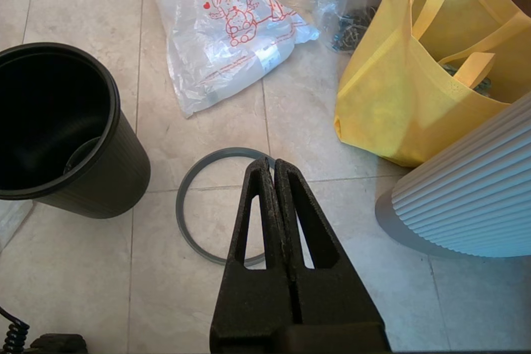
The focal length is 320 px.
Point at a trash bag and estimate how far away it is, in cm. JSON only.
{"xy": [233, 38], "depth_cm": 71.4}
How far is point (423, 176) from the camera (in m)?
0.495
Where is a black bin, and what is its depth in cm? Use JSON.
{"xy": [39, 143], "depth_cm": 63.2}
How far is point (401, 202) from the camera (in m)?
0.565
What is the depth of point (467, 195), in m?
0.424
